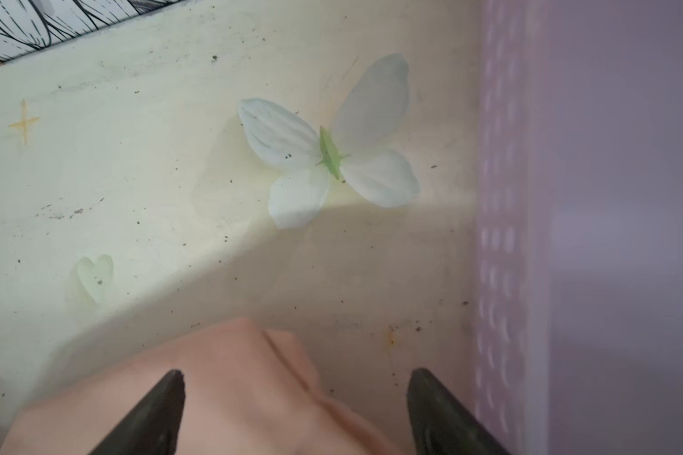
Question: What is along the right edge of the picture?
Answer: It is the side of a light purple plastic container with rows of small holes or bumps.

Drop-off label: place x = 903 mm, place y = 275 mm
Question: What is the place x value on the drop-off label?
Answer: The place x value is 903 mm.

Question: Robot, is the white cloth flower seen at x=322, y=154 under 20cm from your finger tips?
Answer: yes

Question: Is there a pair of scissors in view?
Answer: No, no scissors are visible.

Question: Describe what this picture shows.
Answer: A gripper's dark fingertips reach over a pale, speckled surface with a white-petaled flower shape, a peach-colored cloth-like item and a light purple plastic container wall.

